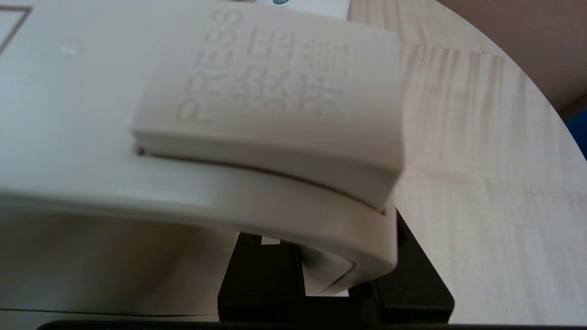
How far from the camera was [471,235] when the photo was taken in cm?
21.3

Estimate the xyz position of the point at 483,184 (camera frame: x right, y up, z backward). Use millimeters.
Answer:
(146, -15, -227)

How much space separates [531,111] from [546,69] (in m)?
0.309

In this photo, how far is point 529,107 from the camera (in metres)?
0.249

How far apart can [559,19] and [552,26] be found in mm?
12

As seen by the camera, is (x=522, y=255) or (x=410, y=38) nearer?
(x=522, y=255)

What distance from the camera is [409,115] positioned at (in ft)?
0.815

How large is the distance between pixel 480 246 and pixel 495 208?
0.106ft

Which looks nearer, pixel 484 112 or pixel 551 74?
pixel 484 112

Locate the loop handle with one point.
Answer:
(275,201)

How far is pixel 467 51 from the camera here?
277mm

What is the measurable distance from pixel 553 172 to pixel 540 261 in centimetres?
7.1

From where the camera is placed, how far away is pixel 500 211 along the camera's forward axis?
0.718 ft

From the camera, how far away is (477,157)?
0.234 meters

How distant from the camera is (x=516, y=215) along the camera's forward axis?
217 millimetres

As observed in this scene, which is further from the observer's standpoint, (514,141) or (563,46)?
(563,46)

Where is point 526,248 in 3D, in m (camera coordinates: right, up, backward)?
(0.164, -0.059, -0.207)

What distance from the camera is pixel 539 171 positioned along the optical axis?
226 mm
